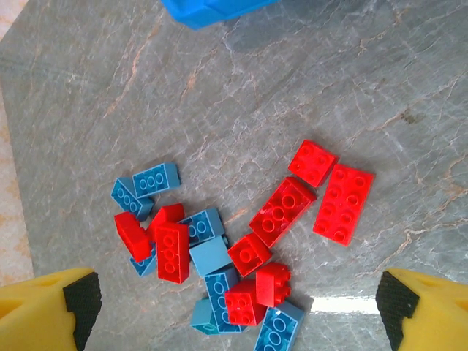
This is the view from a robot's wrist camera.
Estimate depth: the blue brick @ column 283, row 319. (in mm) A rough figure will do. Format: JSON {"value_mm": 270}
What's the real length of the red lego @ column 348, row 188, longest dimension? (in mm) A rough figure will do. Format: JSON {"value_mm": 63}
The red lego @ column 348, row 188: how wide? (in mm) A rough figure will do. Format: JSON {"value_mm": 31}
What's the distance to the red lego @ column 348, row 188 from the camera position? (in mm) A rough figure will do. Format: JSON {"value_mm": 235}
how far is it the red lego @ column 348, row 188 to the blue brick @ column 283, row 319
(in mm) A rough figure will do. Format: JSON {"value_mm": 140}
